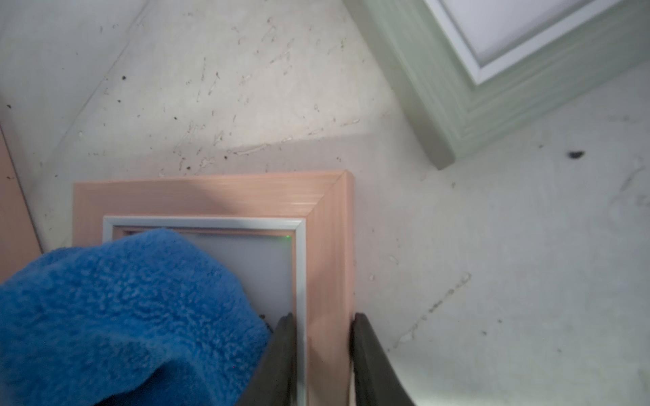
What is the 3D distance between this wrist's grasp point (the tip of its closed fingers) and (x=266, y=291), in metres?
0.029

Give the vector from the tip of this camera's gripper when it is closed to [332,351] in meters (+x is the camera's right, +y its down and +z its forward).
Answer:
(0.004, 0.002, -0.010)

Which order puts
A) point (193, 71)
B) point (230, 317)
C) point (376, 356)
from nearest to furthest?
point (376, 356)
point (230, 317)
point (193, 71)

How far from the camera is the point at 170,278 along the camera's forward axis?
0.086 meters

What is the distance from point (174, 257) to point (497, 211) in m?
0.127

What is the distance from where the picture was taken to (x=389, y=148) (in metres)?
0.098

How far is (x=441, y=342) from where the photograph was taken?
92 mm

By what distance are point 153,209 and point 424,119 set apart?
0.121 m

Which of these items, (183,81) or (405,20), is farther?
(183,81)

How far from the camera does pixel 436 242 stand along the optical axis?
0.305 feet

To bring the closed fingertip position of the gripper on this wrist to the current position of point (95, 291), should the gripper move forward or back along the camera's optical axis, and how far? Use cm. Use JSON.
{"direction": "back", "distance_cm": 2.0}

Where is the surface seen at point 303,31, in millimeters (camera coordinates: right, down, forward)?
(-8, -75, 109)

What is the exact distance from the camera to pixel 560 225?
0.271 ft

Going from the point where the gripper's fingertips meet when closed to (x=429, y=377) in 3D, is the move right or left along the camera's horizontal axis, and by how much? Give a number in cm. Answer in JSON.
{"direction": "right", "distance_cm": 4.4}

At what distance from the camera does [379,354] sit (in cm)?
7.2

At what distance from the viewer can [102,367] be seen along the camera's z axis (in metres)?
0.075

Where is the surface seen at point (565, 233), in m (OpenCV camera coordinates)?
(0.089, 0.011, 0.082)

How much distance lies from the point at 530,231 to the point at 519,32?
0.225ft

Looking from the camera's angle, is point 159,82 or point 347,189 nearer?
point 347,189

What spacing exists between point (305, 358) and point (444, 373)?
0.057m

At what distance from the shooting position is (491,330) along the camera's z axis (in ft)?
0.288

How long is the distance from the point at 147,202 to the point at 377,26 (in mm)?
120

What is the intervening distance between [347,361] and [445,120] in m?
0.087

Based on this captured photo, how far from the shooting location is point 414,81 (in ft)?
0.263

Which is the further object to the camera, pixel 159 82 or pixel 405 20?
pixel 159 82

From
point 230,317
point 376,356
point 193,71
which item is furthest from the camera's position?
point 193,71

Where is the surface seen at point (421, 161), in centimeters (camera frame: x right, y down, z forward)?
(4.2, -1.5, 9.5)
